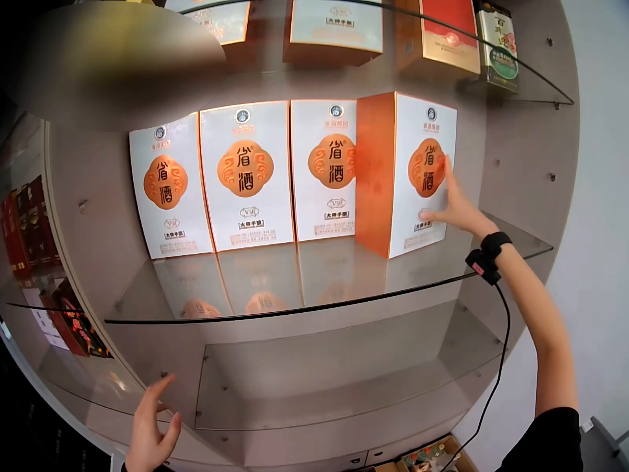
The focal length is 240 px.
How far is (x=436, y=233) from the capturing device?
0.458m

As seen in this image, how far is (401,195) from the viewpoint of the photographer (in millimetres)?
377

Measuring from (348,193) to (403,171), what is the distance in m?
0.142

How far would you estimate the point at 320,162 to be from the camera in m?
0.452

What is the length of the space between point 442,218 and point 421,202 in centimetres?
4.8

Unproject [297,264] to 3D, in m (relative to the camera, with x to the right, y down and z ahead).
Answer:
(-0.038, 0.062, 0.531)

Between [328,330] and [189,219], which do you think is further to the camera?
[328,330]

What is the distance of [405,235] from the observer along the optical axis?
0.413 meters

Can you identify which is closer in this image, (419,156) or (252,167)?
(419,156)

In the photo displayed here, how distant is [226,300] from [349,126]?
18.54 inches

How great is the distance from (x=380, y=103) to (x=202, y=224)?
40.2cm

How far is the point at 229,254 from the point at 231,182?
0.150 metres

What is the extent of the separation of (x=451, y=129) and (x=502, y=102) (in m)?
0.403

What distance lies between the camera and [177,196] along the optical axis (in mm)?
430

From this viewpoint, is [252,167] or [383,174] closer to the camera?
[383,174]

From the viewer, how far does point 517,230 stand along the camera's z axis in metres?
0.518

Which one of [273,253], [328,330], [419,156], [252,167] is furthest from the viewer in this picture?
[328,330]

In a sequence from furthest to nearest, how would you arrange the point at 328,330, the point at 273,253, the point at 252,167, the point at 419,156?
1. the point at 328,330
2. the point at 273,253
3. the point at 252,167
4. the point at 419,156

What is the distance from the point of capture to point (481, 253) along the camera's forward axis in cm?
32.9

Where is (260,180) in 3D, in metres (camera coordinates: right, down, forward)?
(-0.105, -0.105, 0.448)

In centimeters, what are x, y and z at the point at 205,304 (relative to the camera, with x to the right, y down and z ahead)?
(-27.2, 16.3, 53.6)

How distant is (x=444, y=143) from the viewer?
1.254ft

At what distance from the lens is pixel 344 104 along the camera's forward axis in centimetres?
42.0
